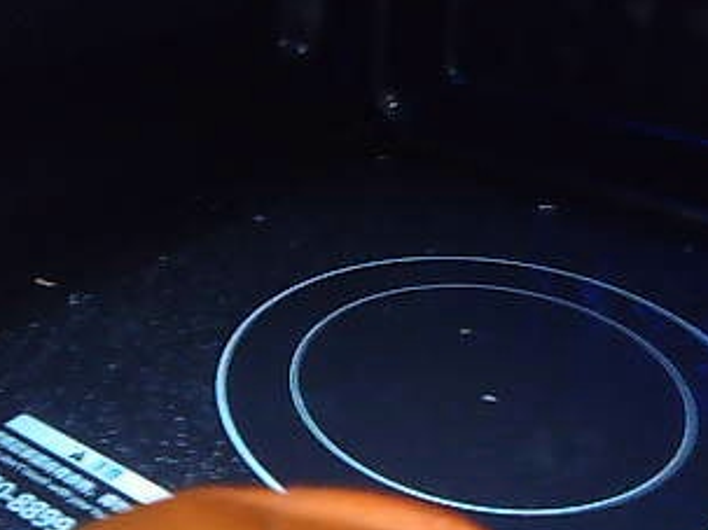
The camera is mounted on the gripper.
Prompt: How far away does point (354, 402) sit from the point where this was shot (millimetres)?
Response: 308

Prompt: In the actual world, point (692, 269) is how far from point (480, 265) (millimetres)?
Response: 83

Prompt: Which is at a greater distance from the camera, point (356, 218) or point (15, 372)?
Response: point (356, 218)

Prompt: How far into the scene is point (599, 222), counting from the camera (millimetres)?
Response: 439

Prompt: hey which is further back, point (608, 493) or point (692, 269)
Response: point (692, 269)

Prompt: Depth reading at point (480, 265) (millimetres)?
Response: 396

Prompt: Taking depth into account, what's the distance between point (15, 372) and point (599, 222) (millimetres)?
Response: 241

